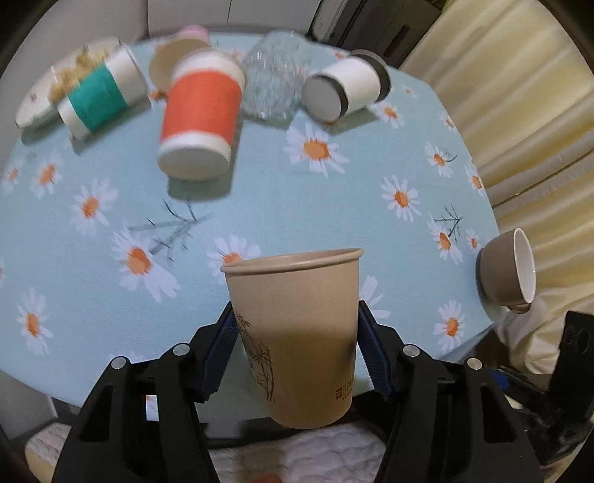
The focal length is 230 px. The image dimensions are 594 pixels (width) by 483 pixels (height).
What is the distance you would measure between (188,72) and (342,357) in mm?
209

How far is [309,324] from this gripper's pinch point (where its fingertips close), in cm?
5.1

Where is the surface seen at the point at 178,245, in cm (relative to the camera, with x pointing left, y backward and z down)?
(8.8, -15.4, -0.3)

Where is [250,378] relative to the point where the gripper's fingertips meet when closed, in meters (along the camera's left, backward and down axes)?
(0.034, -0.012, 0.058)

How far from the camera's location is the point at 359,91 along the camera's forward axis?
18.8 cm

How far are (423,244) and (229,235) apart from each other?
191mm

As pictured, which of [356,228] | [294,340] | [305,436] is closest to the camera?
[294,340]

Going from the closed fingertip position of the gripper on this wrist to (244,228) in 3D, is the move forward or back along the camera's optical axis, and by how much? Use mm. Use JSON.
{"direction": "forward", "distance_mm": 41}

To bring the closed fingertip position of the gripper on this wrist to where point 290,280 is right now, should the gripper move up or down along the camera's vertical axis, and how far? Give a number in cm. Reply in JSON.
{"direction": "up", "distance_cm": 2.4}

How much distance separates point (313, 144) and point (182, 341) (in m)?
0.208

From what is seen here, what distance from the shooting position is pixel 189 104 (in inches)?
4.75

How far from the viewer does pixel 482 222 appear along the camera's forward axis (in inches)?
10.69

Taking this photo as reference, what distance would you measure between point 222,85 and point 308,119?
114 millimetres

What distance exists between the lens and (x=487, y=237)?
26.7 cm

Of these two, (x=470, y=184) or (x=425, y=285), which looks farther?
(x=470, y=184)

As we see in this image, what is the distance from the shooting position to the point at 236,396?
136 mm

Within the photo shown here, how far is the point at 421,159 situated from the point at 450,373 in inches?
10.97

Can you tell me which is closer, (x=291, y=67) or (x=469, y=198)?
(x=291, y=67)

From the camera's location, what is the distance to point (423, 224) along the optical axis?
0.739 ft

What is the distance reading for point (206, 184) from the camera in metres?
0.172

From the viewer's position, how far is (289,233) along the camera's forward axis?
180mm

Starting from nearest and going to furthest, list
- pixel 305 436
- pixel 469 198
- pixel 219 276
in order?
1. pixel 219 276
2. pixel 469 198
3. pixel 305 436

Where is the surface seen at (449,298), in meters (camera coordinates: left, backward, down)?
(-0.169, -0.212, 0.055)

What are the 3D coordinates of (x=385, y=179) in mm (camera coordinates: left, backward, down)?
(-95, -226, -74)

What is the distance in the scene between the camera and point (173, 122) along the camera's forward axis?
0.397ft

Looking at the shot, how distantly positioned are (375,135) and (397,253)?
5.77 inches
